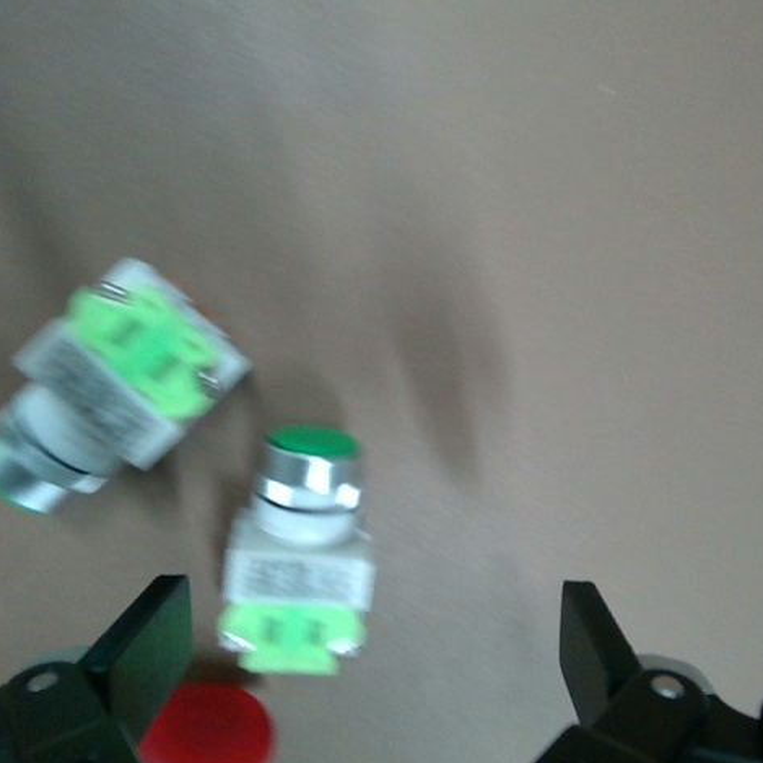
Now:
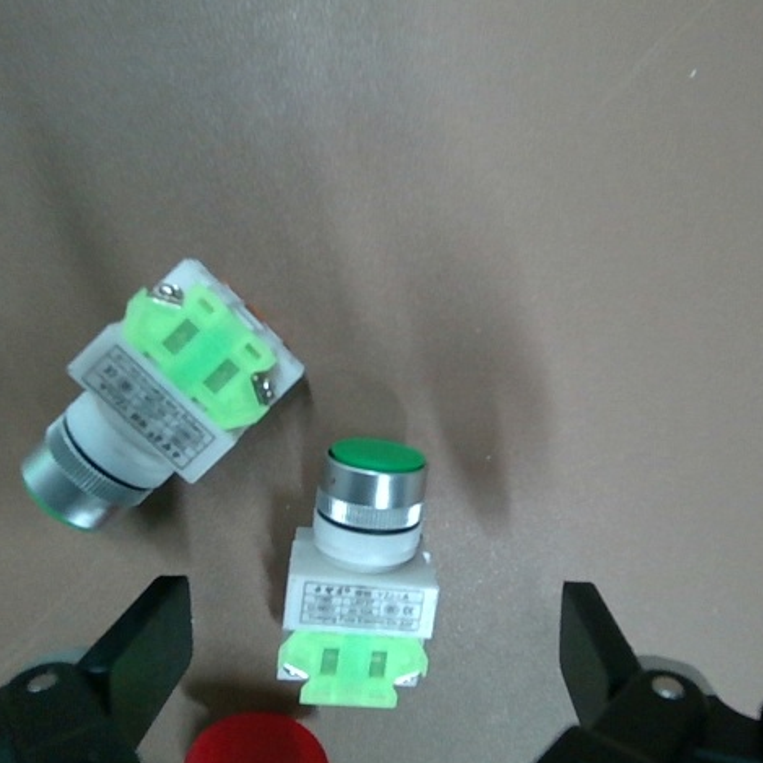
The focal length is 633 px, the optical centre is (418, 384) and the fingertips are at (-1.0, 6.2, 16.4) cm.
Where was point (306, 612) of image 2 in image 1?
[246, 585]
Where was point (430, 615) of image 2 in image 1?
[366, 589]
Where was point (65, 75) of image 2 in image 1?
[12, 83]
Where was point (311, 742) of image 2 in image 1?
[256, 708]
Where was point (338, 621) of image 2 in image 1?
[276, 594]
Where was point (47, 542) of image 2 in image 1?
[2, 524]
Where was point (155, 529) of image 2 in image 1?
[104, 511]
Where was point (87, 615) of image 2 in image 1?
[43, 596]
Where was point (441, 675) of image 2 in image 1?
[381, 644]
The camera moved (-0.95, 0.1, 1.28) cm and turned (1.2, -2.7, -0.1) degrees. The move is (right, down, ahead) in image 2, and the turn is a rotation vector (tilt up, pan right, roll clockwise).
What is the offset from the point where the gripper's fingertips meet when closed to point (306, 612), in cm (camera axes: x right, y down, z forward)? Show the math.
Match in image 1: (246, 585)
Lens distortion: small
Without the rotation = (246, 585) rotated by (-1.2, 2.7, 0.1) degrees = (276, 597)
Disparity in x = 276 - 306 = -30 px
Pixels from centre = 276 - 418 = -142 px
Depth = (focal length * move right - pixels from centre * move ahead) / disparity = (633 * (-0.95) - (-142) * 1.28) / (-30) = (-601.35 - (-181.76)) / (-30) = -419.59 / (-30) = 14.0 cm
Right of the camera = (x - centre x) * depth / focal length = (306 - 418) * 14.0 / 633 = -2.5 cm
Down from the camera = (y - centre y) * depth / focal length = (612 - 384) * 14.0 / 633 = 5.0 cm
From the fingertips = (right, down, depth) - fingertips = (-2.5, 5.0, 14.0) - (-1.0, 6.2, 16.4) = (-1.5, -1.2, -2.4) cm
Between the fingers? maybe
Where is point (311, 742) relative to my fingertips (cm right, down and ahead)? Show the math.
Match in image 1: (256, 708)
Lens distortion: small
Without the rotation = (256, 708) rotated by (-1.2, 2.7, 0.1) degrees = (285, 721)
Disparity in x = 285 - 311 = -26 px
Pixels from centre = 285 - 418 = -133 px
Depth = (focal length * move right - pixels from centre * move ahead) / disparity = (633 * (-0.95) - (-133) * 1.28) / (-26) = (-601.35 - (-170.24)) / (-26) = -431.11 / (-26) = 16.6 cm
Right of the camera = (x - centre x) * depth / focal length = (311 - 418) * 16.6 / 633 = -2.8 cm
Down from the camera = (y - centre y) * depth / focal length = (742 - 384) * 16.6 / 633 = 9.4 cm
From the fingertips = (right, down, depth) - fingertips = (-2.8, 9.4, 16.6) - (-1.0, 6.2, 16.4) = (-1.8, 3.2, 0.2) cm
Between the fingers? no
